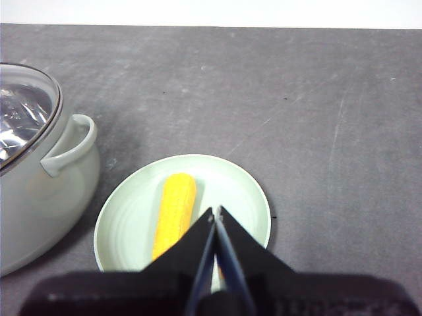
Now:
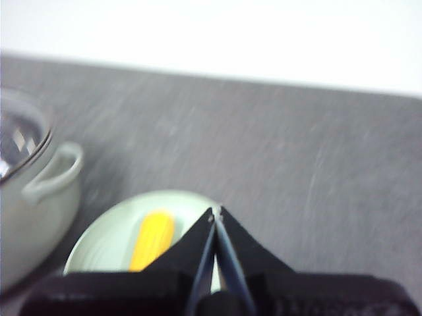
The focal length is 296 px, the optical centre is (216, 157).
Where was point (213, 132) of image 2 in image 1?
[227, 88]
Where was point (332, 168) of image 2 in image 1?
[356, 116]
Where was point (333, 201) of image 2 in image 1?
[359, 150]
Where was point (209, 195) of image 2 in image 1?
[228, 154]
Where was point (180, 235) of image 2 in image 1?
[203, 195]
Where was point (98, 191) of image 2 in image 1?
[117, 158]
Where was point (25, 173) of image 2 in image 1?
[41, 144]
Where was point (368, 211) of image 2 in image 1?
[397, 158]
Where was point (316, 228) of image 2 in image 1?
[342, 179]
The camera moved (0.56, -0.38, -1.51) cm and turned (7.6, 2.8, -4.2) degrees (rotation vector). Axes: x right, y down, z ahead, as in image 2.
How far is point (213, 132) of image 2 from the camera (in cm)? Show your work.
In image 1: (227, 88)
Lens distortion: small
With the camera's turn undone = (227, 88) rotated by (-7.6, -2.8, 4.2) degrees = (216, 129)
Parallax in x = 216 - 213 = 3 px, too small to triangulate
Depth ≈ 59.9 cm
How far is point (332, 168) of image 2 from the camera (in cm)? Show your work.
In image 1: (356, 116)
Lens distortion: small
With the camera's turn undone = (356, 116) rotated by (-7.6, -2.8, 4.2) degrees = (339, 165)
Parallax in x = 339 - 332 = 7 px, too small to triangulate
Depth ≈ 51.3 cm
